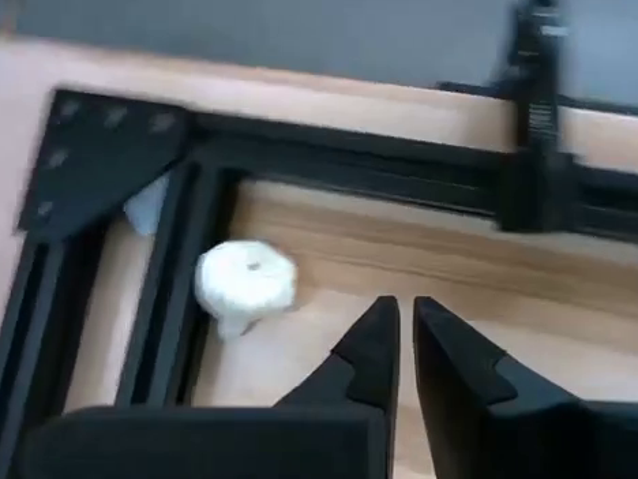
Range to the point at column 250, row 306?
6.0 inches
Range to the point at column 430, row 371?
3.2 inches
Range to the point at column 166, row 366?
6.5 inches
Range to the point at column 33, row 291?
7.1 inches
